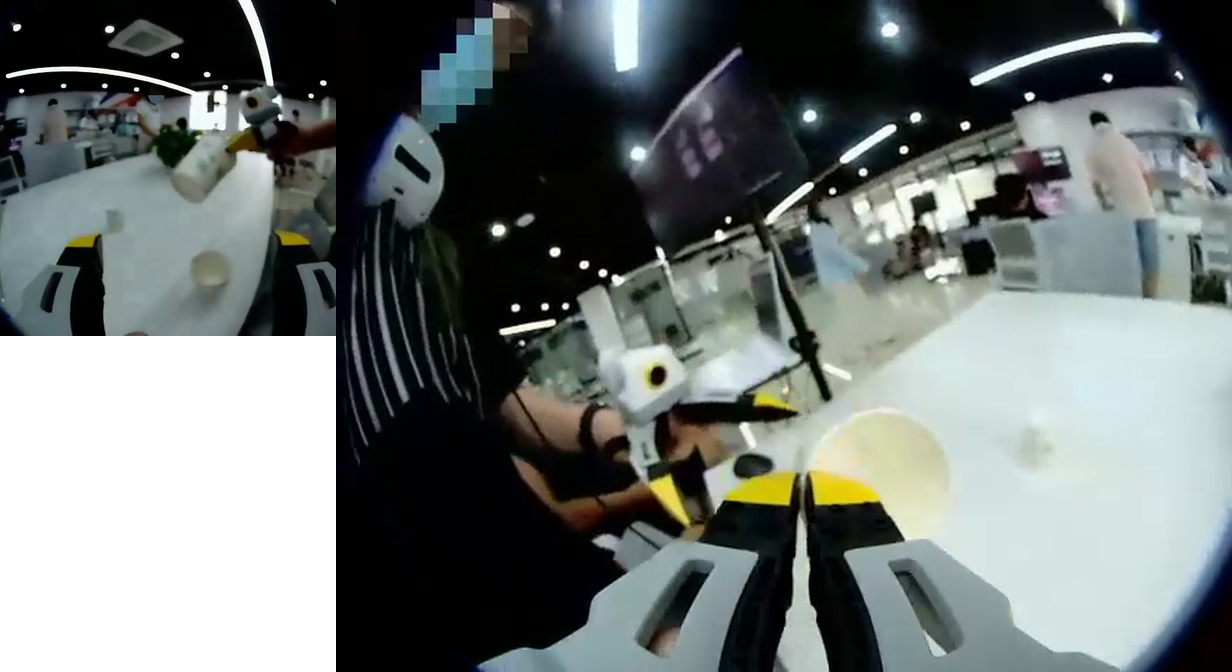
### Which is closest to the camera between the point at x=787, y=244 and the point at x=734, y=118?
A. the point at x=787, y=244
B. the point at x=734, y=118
B. the point at x=734, y=118

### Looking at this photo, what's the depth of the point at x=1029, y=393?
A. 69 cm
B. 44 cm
B. 44 cm

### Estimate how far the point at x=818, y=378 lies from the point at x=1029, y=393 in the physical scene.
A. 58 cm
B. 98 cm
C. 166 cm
A. 58 cm

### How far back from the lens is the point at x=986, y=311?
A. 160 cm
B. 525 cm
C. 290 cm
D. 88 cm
D. 88 cm

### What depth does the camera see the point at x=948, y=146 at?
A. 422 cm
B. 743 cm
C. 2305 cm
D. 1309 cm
A. 422 cm

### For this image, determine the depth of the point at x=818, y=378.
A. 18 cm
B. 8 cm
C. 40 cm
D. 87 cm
D. 87 cm

